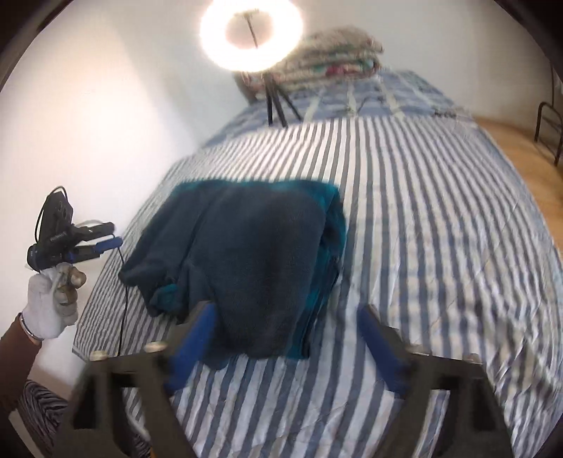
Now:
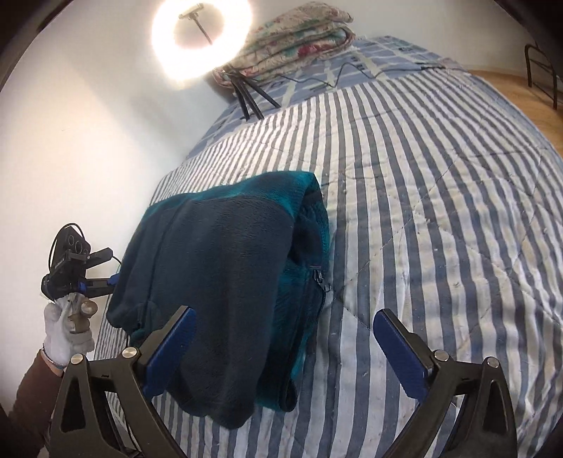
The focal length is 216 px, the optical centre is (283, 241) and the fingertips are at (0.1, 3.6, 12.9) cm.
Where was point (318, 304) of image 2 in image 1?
[332, 281]
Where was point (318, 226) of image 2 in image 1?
[339, 225]
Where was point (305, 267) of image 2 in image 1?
[328, 252]
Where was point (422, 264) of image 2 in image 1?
[409, 264]
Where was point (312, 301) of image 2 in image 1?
[329, 278]
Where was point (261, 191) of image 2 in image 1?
[306, 192]
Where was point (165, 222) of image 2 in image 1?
[207, 198]
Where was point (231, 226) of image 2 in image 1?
[280, 213]
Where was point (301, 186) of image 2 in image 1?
[331, 194]
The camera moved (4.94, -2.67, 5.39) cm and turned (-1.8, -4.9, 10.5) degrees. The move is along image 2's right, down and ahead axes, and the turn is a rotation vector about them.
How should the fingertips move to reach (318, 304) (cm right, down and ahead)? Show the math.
Same point in image 1: (332, 281)
Lens distortion: small
With the camera's turn undone = (332, 281) rotated by (1.8, 4.9, -10.5) degrees = (358, 263)
Disparity in y = 263 - 304 = -41 px
Pixels from centre = 263 - 241 = 22 px
Depth = (focal length × move down - pixels from centre × move ahead) / disparity = (216 × (-2.67) - 22 × 5.39) / (-41) = (-576.72 - 118.58) / (-41) = -695.3 / (-41) = 17.0 cm
Right of the camera ≈ 2.9 cm
Down from the camera ≈ 5.1 cm
Offset = (right, down, depth) - fingertips = (2.9, 5.1, 17.0) - (0.1, 3.6, 12.9) = (2.8, 1.5, 4.1) cm
Between the fingers? no
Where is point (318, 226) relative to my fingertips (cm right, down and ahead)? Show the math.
Same point in image 1: (339, 225)
Lens distortion: small
With the camera's turn undone = (339, 225) rotated by (1.8, 4.9, -10.5) degrees = (355, 206)
Disparity in x = 355 - 318 = 37 px
Pixels from centre = 355 - 283 = 72 px
Depth = (focal length × move right - pixels from centre × move ahead) / disparity = (216 × 4.94 - 72 × 5.39) / 37 = (1067.04 - 388.08) / 37 = 678.96 / 37 = 18.4 cm
Right of the camera = (x - centre x) × depth / focal length = (318 - 283) × 18.4 / 216 = 3.0 cm
Down from the camera = (y - centre y) × depth / focal length = (226 - 241) × 18.4 / 216 = -1.3 cm
Offset = (right, down, depth) - fingertips = (3.0, -1.3, 18.4) - (0.1, 3.6, 12.9) = (2.9, -4.9, 5.5) cm
Between the fingers? no
